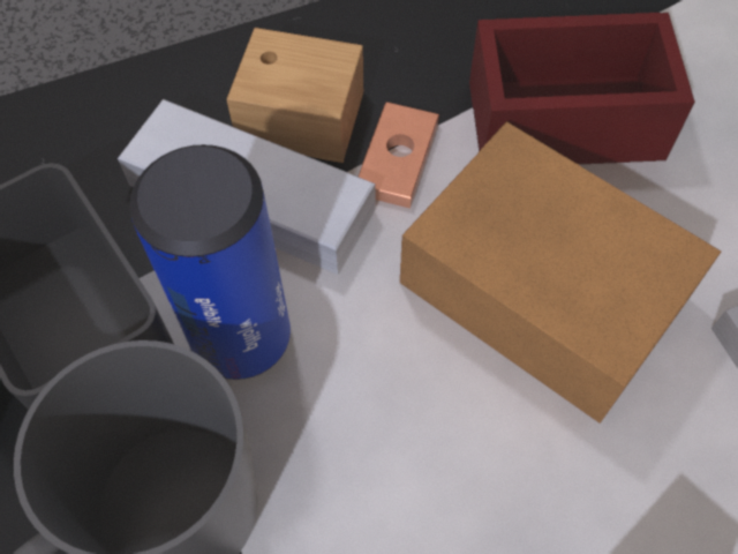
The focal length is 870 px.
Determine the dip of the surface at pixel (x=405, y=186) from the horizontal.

0°

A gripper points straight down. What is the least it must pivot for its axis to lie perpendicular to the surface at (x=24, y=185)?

89°

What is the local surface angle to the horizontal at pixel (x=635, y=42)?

90°

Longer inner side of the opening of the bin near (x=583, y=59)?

94 millimetres

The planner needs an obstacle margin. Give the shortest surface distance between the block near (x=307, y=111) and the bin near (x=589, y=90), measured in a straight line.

66 millimetres

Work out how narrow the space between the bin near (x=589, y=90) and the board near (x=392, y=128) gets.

22 millimetres

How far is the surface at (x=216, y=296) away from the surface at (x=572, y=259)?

174 millimetres

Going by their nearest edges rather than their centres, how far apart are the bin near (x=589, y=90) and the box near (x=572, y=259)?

6 millimetres

